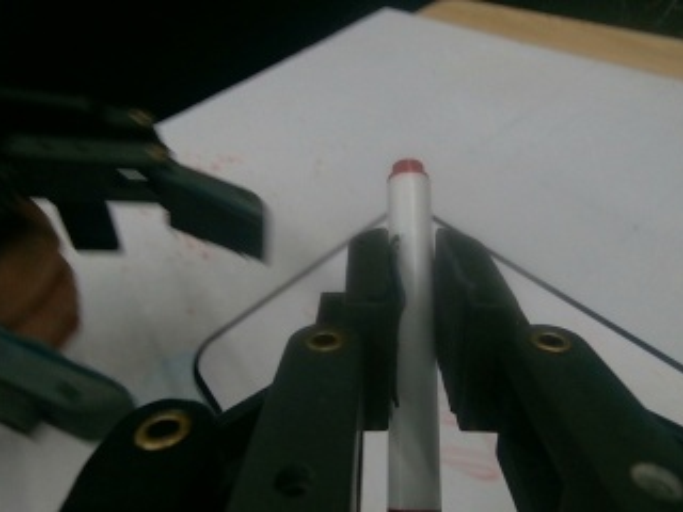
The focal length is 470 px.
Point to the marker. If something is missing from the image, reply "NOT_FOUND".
(x=410, y=310)
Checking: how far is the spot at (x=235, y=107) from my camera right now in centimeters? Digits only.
44.2
